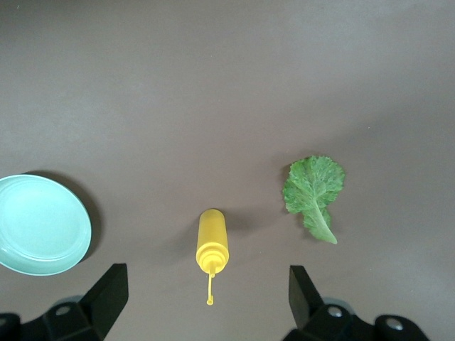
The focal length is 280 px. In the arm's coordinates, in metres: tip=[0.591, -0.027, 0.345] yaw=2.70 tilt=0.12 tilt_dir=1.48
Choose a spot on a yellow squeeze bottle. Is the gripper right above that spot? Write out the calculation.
Yellow squeeze bottle: pixel (212, 253)
Spot straight below the gripper: (213, 162)
Offset right in the image ~ -0.004 m
Offset up in the image ~ -0.102 m
Image right, in the arm's axes = (cos(yaw), sin(yaw)) = (cos(2.70), sin(2.70)) = (-0.904, 0.427)
Image up, in the arm's axes = (-sin(yaw), cos(yaw)) = (-0.427, -0.904)
Move = offset right * image right + offset up * image up = -0.004 * (-0.904, 0.427) + (-0.102) * (-0.427, -0.904) = (0.047, 0.090) m
New position = tip + move = (0.591, -0.027) + (0.047, 0.090) = (0.638, 0.063) m
Length of the move = sqrt(0.047**2 + 0.090**2) = 0.102 m
Lined up (within 0.02 m)? 0.102 >= 0.02, so no
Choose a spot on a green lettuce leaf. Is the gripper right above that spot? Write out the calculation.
Green lettuce leaf: pixel (313, 185)
Spot straight below the gripper: (213, 162)
Offset right in the image ~ 0.180 m
Offset up in the image ~ -0.042 m
Image right, in the arm's axes = (cos(yaw), sin(yaw)) = (cos(2.70), sin(2.70)) = (-0.904, 0.427)
Image up, in the arm's axes = (-sin(yaw), cos(yaw)) = (-0.427, -0.904)
Move = offset right * image right + offset up * image up = 0.180 * (-0.904, 0.427) + (-0.042) * (-0.427, -0.904) = (-0.145, 0.115) m
New position = tip + move = (0.591, -0.027) + (-0.145, 0.115) = (0.446, 0.088) m
Length of the move = sqrt((-0.145)**2 + 0.115**2) = 0.185 m
Lined up (within 0.02 m)? 0.185 >= 0.02, so no
